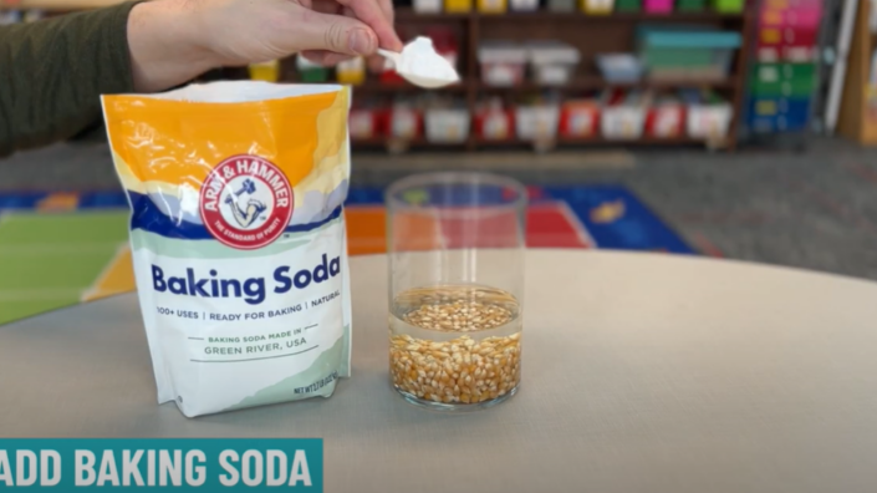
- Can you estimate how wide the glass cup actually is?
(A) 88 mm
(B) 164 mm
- (A) 88 mm
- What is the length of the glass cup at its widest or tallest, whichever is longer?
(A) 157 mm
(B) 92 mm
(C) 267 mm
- (A) 157 mm
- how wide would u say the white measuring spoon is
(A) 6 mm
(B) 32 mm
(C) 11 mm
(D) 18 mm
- (B) 32 mm
